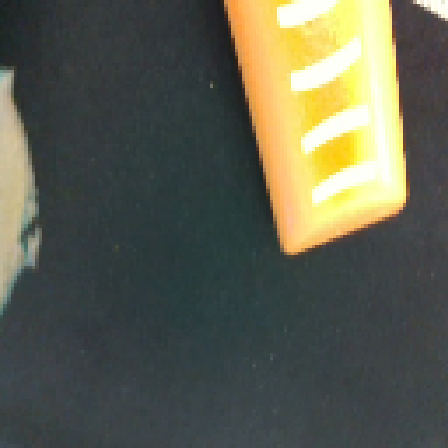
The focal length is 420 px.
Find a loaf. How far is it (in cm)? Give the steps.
Location: (327, 110)
Opposite edges: (254, 128), (401, 114)
Apparent size = √((401 − 254)² + (128 − 114)²) = 148 px
Physical size ≈ 4.5 cm
Distance = focal length × physical size / apparent size = 420 × 4.5 / 148 = 12.8 cm
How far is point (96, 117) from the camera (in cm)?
14.9
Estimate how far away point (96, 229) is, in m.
0.165
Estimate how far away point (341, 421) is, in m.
0.203
